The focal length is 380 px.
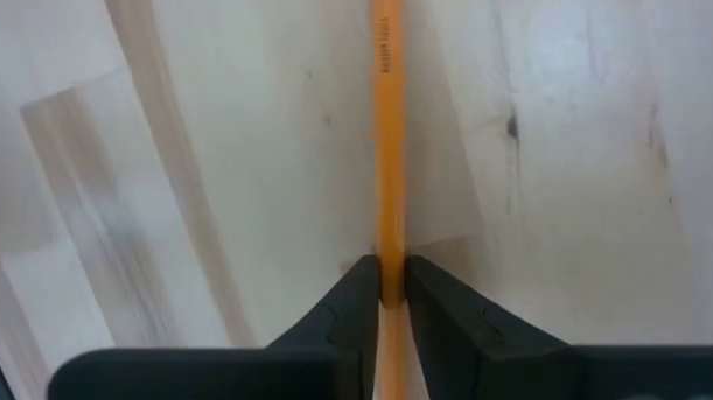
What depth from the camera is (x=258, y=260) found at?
9.4 cm

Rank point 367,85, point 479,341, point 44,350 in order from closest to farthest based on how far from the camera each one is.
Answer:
1. point 479,341
2. point 367,85
3. point 44,350

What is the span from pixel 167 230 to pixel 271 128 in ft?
0.124

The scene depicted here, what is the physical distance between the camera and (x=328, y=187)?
8.8cm

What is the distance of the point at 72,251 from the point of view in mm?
99

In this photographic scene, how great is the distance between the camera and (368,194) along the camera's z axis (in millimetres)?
87

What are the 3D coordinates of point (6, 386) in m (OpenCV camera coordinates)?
(-0.105, 0.056, 0.112)

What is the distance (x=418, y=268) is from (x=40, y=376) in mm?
114

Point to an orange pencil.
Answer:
[388, 131]

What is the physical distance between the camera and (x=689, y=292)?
84 millimetres

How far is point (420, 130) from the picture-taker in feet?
0.274

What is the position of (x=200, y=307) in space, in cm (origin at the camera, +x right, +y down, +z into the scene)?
(-4.1, 2.8, 9.9)

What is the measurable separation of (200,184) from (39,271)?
0.178 ft

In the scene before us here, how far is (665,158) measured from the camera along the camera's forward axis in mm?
79

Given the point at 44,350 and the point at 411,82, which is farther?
the point at 44,350

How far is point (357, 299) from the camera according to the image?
76 mm

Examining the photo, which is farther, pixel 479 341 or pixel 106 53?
pixel 106 53

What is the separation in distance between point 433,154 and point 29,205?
10.4cm
